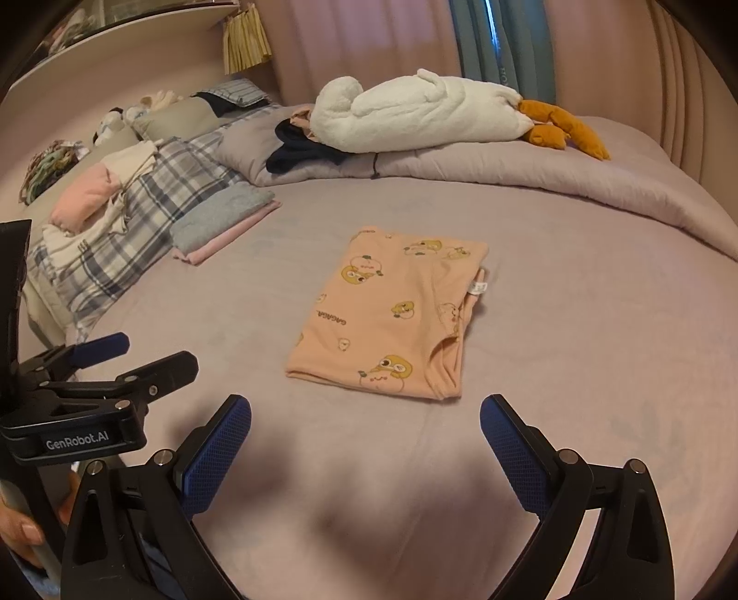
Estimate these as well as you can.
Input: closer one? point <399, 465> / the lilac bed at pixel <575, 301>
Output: point <399, 465>
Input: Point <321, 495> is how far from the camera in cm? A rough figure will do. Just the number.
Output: 20
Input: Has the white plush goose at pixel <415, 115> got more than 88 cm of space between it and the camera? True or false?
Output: False.
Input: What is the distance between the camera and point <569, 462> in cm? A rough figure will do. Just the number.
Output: 6
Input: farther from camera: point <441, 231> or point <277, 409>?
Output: point <441, 231>
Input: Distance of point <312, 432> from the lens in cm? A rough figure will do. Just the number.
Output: 24
